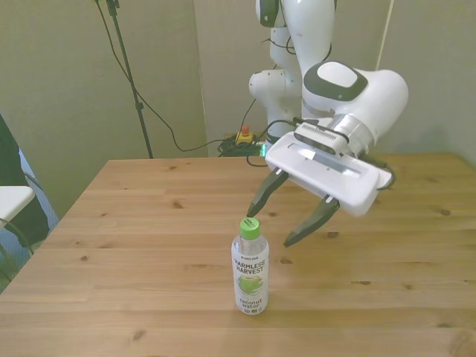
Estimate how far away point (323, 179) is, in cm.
45.0
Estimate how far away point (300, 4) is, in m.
0.606
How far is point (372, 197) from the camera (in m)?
0.417
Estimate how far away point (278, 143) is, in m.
0.532
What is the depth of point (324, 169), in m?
0.460
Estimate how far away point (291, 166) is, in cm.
49.2
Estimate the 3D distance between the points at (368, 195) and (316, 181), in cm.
7.9
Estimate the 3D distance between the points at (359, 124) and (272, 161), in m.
0.154
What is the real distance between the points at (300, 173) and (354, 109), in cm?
13.8
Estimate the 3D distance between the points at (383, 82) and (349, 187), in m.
0.201
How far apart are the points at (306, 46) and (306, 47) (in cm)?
0.2
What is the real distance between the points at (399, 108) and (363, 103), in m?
0.062
